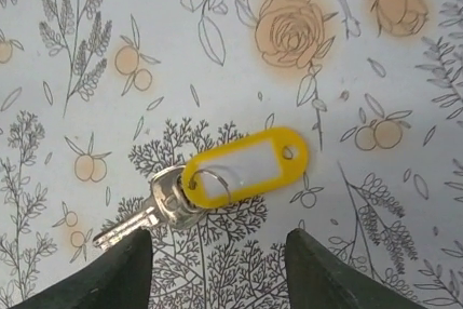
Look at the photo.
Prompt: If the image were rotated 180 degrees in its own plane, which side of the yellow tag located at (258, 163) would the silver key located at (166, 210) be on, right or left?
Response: right

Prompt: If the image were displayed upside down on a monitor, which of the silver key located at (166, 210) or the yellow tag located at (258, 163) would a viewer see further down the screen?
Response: the yellow tag

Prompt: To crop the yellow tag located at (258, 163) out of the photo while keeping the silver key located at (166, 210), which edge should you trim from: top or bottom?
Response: top

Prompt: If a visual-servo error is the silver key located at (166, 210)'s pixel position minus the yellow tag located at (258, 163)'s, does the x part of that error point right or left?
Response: left

